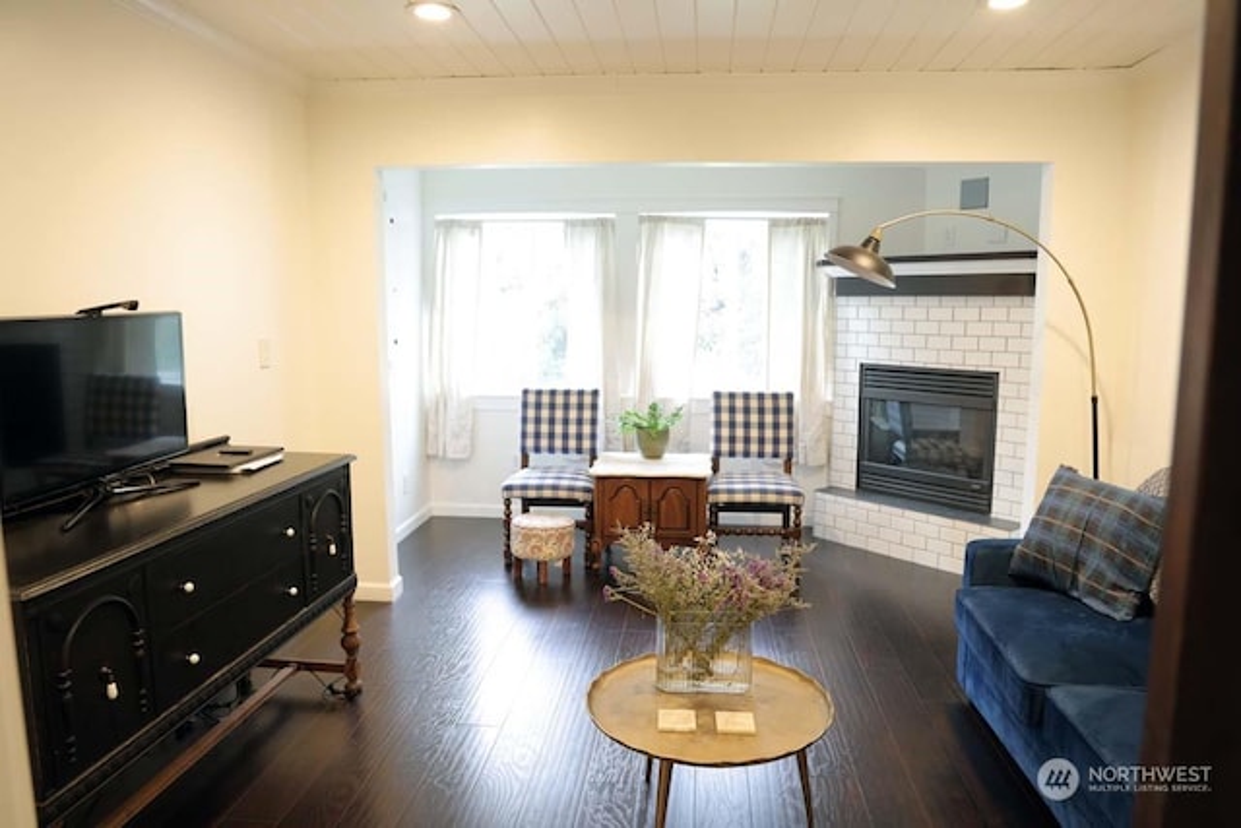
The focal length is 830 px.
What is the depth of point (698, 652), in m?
2.352
